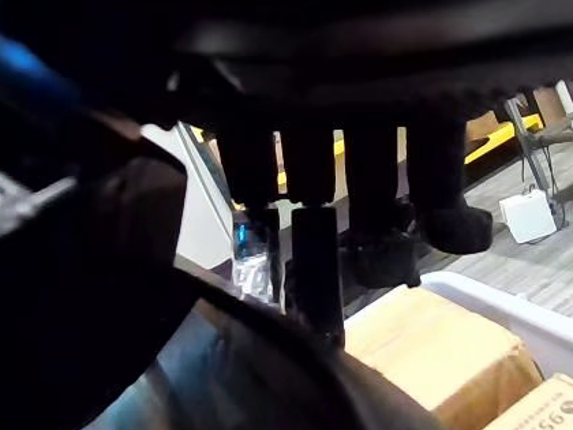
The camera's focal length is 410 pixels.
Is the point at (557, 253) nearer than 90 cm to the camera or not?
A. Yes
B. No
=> B
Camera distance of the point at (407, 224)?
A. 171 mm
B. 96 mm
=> B
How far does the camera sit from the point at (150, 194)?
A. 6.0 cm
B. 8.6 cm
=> A
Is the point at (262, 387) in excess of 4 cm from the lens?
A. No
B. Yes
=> B
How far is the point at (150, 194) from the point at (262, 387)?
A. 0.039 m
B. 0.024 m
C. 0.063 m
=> A
